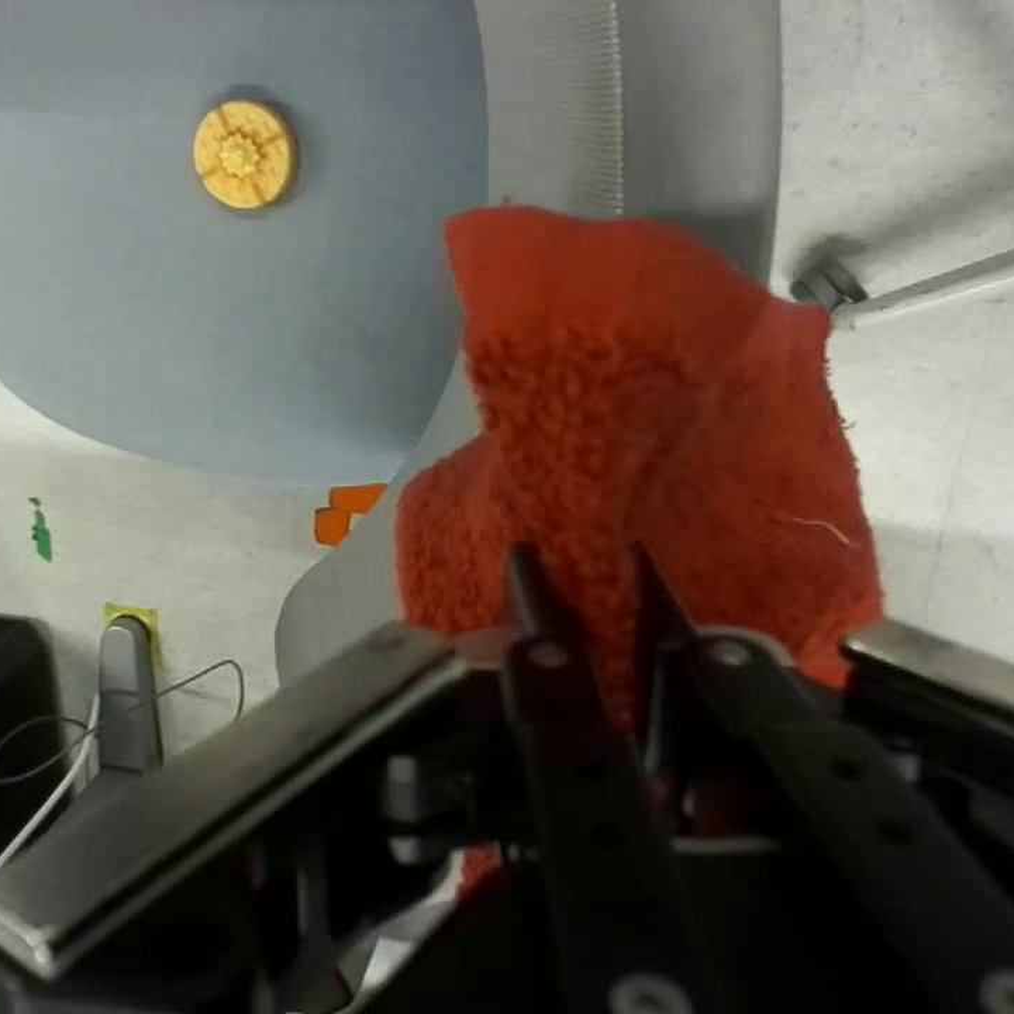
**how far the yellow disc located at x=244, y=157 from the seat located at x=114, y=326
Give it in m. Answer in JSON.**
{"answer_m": 0.173}

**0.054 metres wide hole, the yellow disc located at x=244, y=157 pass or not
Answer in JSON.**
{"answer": false}

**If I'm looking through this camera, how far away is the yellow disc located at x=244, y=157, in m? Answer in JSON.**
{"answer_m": 0.712}

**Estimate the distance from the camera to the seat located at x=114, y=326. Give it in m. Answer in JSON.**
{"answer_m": 0.794}

